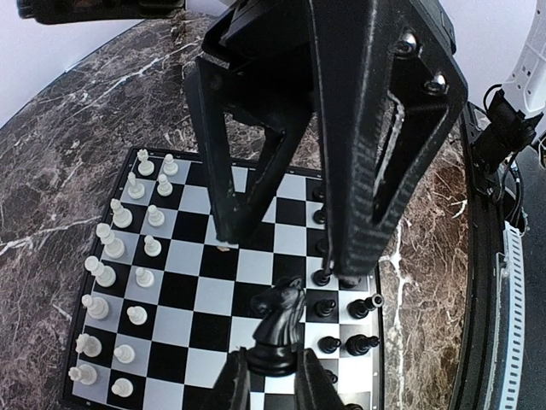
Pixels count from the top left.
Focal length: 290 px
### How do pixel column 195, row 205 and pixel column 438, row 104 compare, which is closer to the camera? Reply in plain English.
Pixel column 438, row 104, I think.

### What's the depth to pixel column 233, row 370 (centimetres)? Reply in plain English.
Looks like 7.4 cm.

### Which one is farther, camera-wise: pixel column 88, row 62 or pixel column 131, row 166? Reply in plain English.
Pixel column 88, row 62 is the farther one.

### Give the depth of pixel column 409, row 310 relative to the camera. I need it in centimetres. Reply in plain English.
Close to 27.4 cm.

